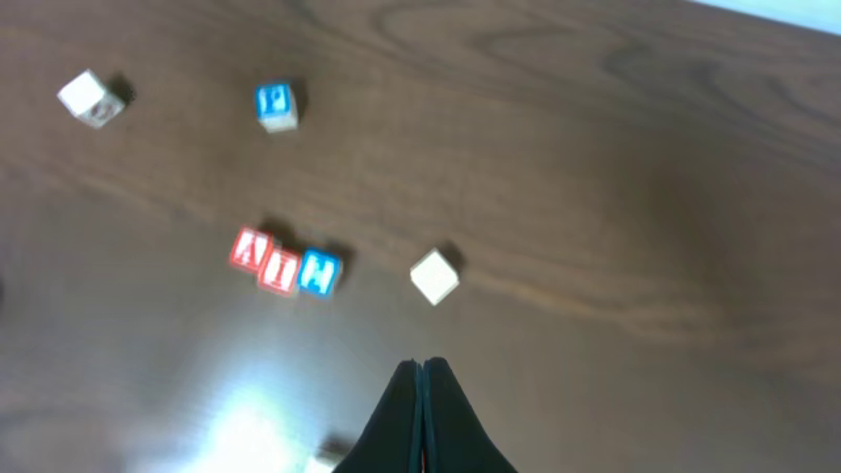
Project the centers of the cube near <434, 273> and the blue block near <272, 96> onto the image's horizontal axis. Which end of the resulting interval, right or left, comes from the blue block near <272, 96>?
Left
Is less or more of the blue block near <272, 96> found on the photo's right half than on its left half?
Less
